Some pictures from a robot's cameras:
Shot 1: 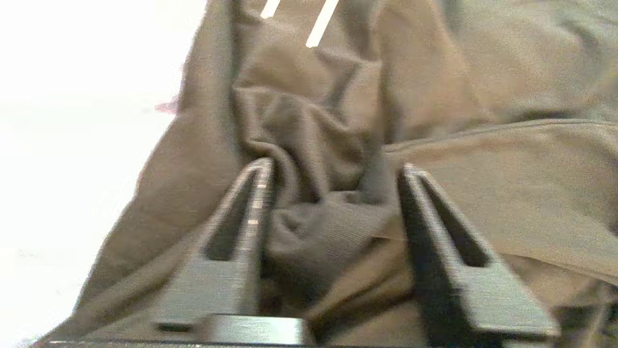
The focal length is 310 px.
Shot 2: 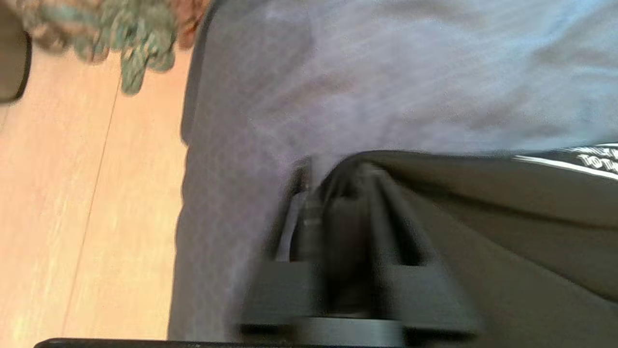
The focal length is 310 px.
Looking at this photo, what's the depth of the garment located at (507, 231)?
15.6 cm.

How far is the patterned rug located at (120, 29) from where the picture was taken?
75.2 cm.

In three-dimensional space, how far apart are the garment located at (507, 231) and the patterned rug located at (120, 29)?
89.9 cm.

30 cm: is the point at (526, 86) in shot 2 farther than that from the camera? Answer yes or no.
No.

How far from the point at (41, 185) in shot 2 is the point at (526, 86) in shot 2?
85.7 cm.

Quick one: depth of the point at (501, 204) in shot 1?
12.5 cm.

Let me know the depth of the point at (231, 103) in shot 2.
18.3 cm.

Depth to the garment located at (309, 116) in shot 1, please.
11.1 cm.

